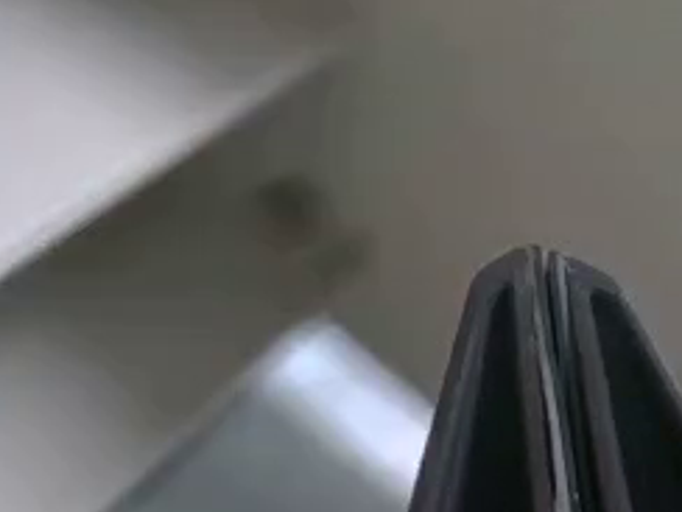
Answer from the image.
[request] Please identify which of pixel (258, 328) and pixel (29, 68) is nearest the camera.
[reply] pixel (29, 68)
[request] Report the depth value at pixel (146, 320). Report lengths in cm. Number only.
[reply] 75.9
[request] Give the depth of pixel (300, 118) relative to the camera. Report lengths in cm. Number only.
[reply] 69.8
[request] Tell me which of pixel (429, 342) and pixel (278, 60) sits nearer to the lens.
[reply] pixel (278, 60)
